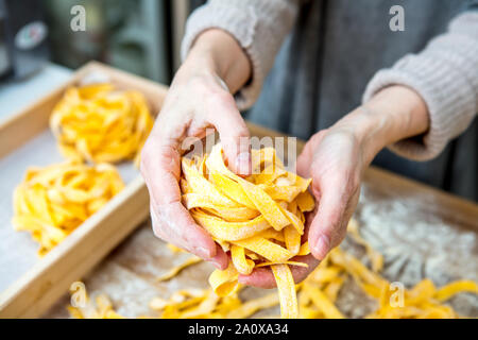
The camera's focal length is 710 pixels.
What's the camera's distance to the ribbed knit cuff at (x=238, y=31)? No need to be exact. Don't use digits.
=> Five hundred fifty-seven millimetres.
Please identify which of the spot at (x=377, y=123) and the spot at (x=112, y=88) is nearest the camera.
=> The spot at (x=377, y=123).
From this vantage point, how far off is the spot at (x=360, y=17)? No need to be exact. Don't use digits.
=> Six hundred twenty-six millimetres.
